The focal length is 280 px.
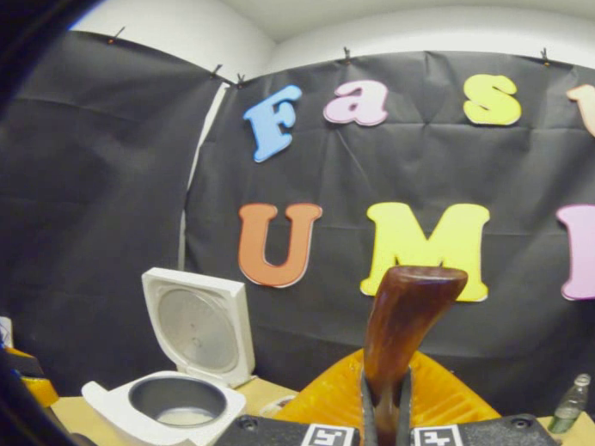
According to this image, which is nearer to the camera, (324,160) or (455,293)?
(455,293)

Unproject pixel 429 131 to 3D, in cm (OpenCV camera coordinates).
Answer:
(41.4, -35.9, 80.0)

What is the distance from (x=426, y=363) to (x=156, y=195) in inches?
45.11

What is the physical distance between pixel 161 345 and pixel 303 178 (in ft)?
2.394

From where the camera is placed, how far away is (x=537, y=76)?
608 mm

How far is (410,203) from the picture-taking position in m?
0.777

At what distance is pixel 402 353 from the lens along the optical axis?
8.9cm

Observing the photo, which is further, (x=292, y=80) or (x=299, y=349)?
(x=292, y=80)

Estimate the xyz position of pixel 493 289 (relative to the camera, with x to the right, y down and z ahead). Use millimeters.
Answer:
(507, 201, 580)

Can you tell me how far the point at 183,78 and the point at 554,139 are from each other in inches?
63.38

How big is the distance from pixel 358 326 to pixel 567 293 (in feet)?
2.013

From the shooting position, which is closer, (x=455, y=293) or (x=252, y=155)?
(x=455, y=293)

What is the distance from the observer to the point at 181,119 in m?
1.130

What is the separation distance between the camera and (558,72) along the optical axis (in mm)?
555

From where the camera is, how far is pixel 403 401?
3.04 inches

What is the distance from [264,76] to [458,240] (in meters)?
1.258

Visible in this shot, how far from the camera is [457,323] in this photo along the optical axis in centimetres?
60.5

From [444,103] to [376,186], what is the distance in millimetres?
431

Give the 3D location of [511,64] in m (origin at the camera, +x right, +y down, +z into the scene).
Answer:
(0.748, -0.754, 0.673)

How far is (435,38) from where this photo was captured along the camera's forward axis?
3.173ft

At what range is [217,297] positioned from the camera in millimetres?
444

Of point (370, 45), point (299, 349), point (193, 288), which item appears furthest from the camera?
point (370, 45)

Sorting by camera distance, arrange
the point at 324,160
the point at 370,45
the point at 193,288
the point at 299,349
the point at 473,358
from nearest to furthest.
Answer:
the point at 193,288 < the point at 473,358 < the point at 299,349 < the point at 324,160 < the point at 370,45
